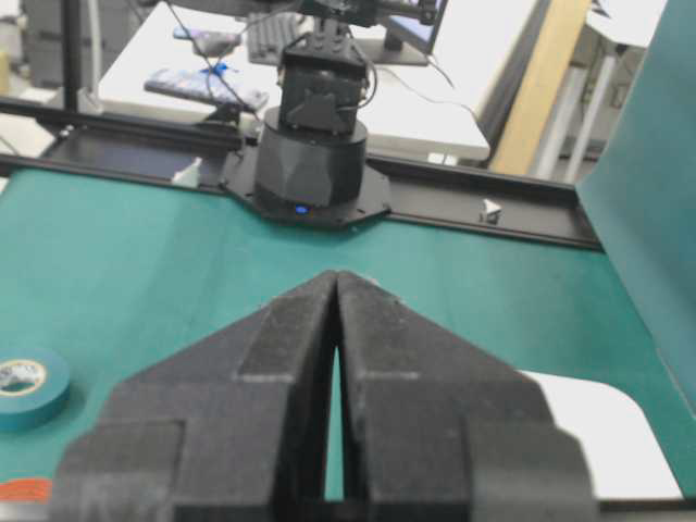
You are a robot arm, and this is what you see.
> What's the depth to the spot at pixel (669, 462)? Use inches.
21.9 inches
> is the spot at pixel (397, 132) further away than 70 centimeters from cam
Yes
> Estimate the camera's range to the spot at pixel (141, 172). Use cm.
79.2 centimeters
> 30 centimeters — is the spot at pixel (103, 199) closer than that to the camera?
No
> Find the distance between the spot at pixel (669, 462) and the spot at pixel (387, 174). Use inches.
19.5 inches
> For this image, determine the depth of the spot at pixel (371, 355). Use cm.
9.9 centimeters
